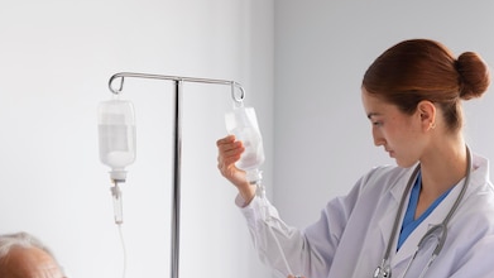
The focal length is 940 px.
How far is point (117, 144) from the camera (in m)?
2.061
